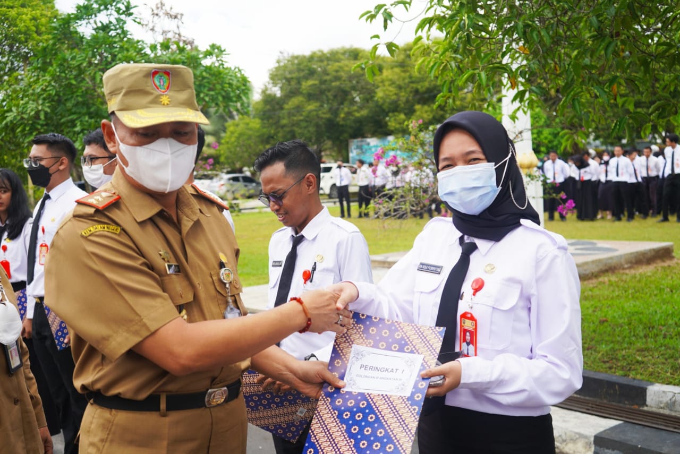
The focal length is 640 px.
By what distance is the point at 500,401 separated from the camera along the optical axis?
2.21 meters

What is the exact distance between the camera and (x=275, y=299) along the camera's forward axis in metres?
3.49

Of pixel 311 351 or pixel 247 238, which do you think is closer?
pixel 311 351

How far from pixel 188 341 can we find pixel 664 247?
10254 mm

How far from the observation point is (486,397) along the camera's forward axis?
2303mm

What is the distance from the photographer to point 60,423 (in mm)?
5102

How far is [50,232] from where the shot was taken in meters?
4.96

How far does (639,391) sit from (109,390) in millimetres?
4279

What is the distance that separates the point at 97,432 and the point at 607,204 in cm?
1828

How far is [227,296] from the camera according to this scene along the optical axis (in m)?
2.19

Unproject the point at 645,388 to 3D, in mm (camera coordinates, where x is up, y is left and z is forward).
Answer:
(-1236, -2329, 4898)

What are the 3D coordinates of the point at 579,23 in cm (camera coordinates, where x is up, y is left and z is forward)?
(149, -175, 468)

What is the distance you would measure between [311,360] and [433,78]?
11.3 feet

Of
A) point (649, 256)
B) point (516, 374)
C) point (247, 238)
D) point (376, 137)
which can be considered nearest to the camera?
point (516, 374)

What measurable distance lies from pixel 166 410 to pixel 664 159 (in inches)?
706

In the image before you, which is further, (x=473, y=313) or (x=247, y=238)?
(x=247, y=238)

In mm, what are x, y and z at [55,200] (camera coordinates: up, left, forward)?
(215, 2301, 5191)

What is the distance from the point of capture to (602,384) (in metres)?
5.17

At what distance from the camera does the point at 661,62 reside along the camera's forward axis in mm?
4215

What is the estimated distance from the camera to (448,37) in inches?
190

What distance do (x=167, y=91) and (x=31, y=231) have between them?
375 centimetres

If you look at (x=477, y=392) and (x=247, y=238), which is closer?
(x=477, y=392)

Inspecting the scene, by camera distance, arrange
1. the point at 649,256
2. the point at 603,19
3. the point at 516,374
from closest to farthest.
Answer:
the point at 516,374 → the point at 603,19 → the point at 649,256
